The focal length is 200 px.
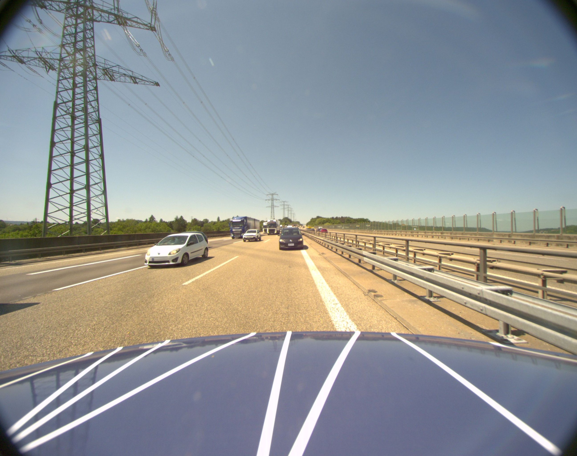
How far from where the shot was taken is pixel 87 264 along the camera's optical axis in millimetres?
11416

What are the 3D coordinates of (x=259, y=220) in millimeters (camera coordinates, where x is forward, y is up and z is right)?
(51441, 2582, -7665)

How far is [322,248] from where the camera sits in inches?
587

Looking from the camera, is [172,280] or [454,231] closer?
[172,280]

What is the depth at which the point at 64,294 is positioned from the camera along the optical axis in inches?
232

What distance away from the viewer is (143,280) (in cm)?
714

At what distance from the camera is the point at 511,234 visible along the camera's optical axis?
22.1 m

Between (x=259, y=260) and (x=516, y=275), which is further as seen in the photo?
(x=259, y=260)

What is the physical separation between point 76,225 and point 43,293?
4421 cm

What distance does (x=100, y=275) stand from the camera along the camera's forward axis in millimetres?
8217

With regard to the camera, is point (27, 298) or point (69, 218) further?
point (69, 218)

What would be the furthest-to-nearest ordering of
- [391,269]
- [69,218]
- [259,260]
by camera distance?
1. [69,218]
2. [259,260]
3. [391,269]

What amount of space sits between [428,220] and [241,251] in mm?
34917

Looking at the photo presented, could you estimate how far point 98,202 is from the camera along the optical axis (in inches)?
1681

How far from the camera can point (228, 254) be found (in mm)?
13855

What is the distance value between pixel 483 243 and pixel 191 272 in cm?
3046

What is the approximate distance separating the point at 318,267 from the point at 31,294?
916cm

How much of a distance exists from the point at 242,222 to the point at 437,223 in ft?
109

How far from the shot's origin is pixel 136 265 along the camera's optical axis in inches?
412

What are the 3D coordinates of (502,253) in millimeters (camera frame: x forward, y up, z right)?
(14460, -1618, 15161)

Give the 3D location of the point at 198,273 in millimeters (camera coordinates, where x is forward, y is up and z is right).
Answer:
(8108, -1729, -3630)

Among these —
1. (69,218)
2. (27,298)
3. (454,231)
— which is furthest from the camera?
(69,218)

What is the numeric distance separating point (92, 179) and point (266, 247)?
4286 cm
